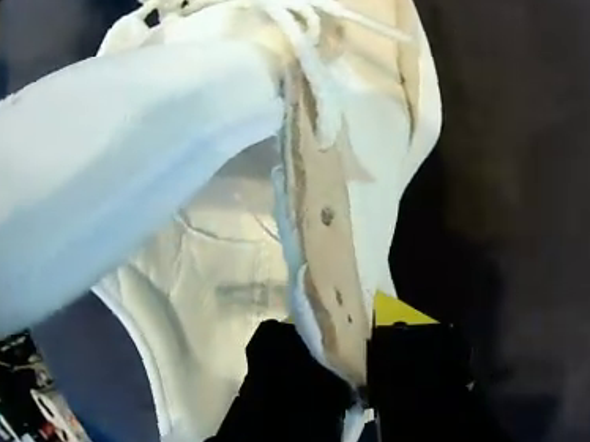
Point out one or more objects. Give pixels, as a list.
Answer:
- tongue (73,182)

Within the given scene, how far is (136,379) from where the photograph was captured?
0.25 metres

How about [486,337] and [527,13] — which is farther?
[486,337]

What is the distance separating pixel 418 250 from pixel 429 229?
1.3 centimetres

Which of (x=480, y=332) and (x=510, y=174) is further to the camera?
(x=480, y=332)

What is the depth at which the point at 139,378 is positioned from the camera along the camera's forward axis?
0.25m

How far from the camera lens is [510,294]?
0.540 feet

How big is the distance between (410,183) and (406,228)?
0.080 feet

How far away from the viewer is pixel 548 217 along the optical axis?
0.15 meters

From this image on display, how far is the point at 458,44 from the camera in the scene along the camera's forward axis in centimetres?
14.5

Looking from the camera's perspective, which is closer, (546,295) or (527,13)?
(527,13)

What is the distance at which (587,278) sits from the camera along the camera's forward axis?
5.88 inches

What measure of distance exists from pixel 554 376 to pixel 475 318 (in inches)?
3.70

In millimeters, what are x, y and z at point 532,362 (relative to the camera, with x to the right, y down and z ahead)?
(151, 105, 169)

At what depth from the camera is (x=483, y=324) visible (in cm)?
17.2

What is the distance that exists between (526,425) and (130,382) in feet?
1.10

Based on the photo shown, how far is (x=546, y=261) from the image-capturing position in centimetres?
15.5

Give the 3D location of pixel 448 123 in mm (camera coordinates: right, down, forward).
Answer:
(81, -50, 156)
